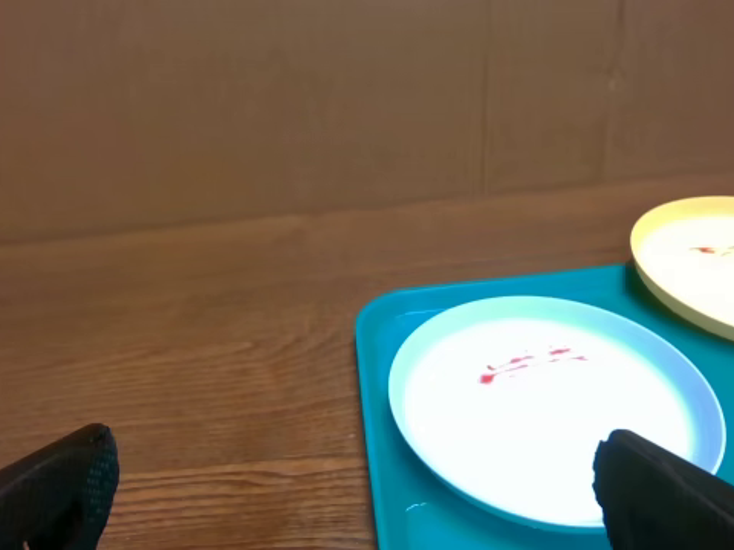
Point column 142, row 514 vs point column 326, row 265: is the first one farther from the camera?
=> no
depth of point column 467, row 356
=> roughly 13.7 inches
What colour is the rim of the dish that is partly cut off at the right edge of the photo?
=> Its rim is pale yellow.
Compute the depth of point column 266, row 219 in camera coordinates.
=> roughly 24.0 inches
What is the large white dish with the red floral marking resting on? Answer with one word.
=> Tray
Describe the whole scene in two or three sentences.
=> A brown wooden surface stands in front of a plain brown backdrop, with empty space on the left. On the right there are two round dishes with small reddish decorations, set on something flat and teal. Dark gripper fingers show at the lower left and lower right edges.
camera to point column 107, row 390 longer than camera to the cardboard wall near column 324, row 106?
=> no
